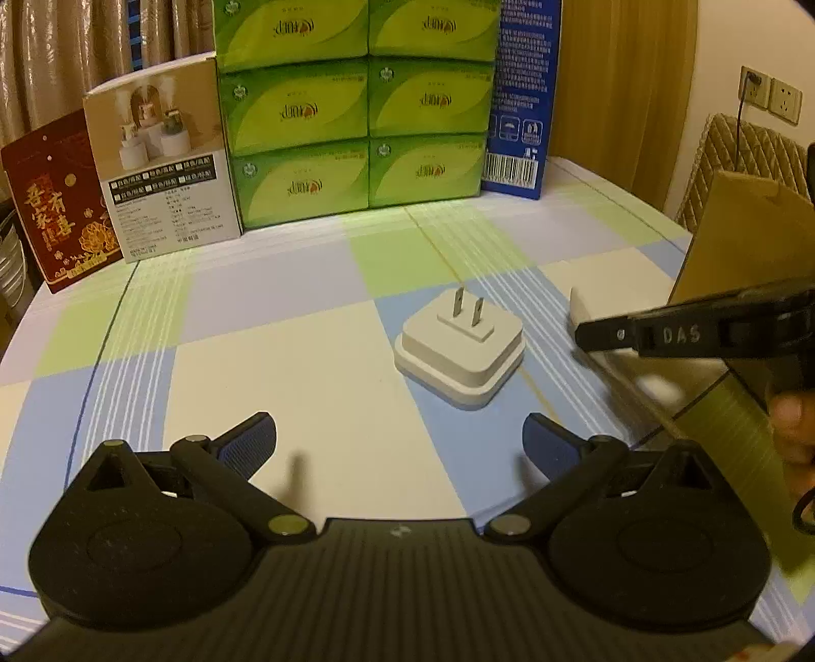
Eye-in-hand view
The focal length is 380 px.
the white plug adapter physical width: 6.4 cm
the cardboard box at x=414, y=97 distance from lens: 32.0 cm
